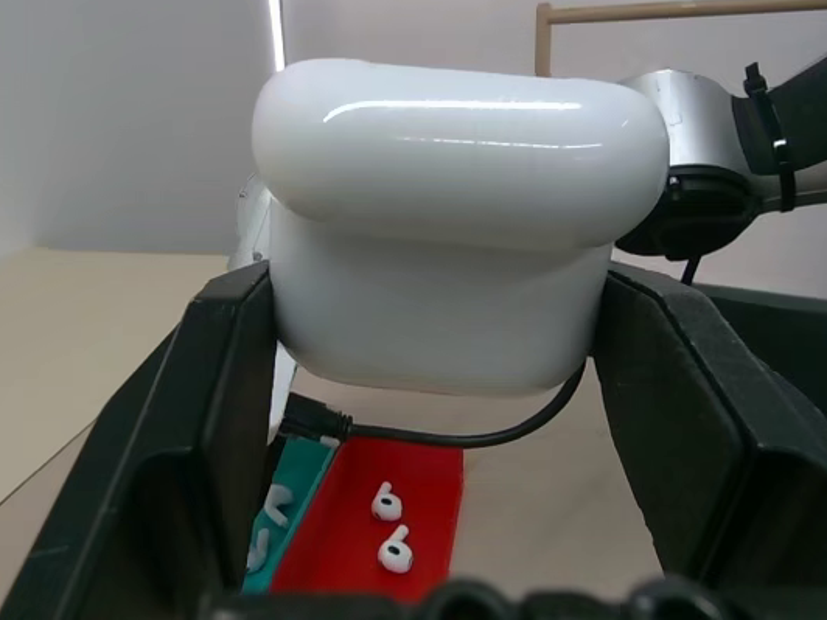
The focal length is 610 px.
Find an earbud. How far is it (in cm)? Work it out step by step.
Position in the image: (394, 553)
Opposite edges: (395, 530), (395, 572)
Span in the image = 572 - 530 = 42 px
Real span ~ 2.1 cm
Distance = focal length * real span / span in the image = 610 * 2.1 / 42 = 30.5 cm
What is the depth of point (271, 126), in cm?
7.6
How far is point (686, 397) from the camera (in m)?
0.07
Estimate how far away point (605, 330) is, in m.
0.09
